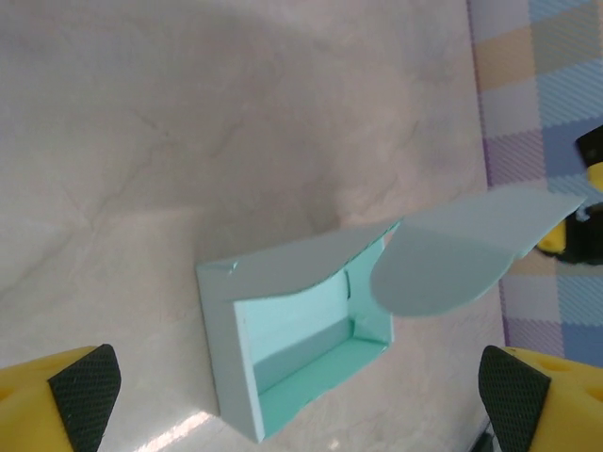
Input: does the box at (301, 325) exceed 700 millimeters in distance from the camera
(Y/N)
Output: N
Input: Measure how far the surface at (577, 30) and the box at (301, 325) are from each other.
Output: 658 millimeters
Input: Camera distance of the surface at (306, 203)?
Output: 305 millimeters
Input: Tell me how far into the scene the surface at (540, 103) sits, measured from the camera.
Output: 630 millimeters
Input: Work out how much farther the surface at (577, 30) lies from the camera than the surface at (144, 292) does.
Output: 378 millimeters
